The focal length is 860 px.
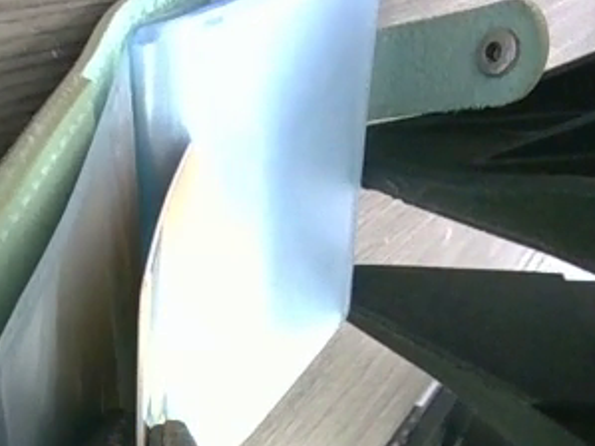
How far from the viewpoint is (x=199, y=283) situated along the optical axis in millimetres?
157

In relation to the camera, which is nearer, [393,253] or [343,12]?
[343,12]

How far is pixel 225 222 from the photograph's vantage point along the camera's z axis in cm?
15.7

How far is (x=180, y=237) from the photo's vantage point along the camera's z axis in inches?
5.77

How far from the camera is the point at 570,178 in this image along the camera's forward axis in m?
0.170

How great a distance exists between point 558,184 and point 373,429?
223mm

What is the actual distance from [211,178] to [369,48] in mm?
55

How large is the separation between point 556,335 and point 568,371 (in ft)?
0.041

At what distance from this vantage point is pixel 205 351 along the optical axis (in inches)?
6.51

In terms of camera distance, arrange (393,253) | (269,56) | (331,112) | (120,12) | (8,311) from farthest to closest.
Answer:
(393,253) → (331,112) → (269,56) → (120,12) → (8,311)

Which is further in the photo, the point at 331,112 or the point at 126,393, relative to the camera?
the point at 331,112

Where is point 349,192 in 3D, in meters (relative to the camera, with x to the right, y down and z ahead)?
(0.011, -0.006, 0.197)

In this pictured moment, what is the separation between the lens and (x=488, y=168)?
0.186 metres

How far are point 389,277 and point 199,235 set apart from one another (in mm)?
83

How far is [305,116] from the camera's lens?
17.1 cm

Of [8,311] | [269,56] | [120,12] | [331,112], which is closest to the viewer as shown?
[8,311]

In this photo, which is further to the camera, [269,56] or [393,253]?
[393,253]

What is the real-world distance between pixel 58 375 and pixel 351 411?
225 mm

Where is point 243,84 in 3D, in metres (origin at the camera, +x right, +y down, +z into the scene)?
(-0.010, -0.023, 0.149)

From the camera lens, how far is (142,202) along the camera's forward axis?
0.442 ft

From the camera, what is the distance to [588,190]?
16.4cm

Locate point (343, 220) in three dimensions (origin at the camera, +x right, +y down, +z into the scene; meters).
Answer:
(0.009, 0.000, 0.197)

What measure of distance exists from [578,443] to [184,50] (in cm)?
11.1
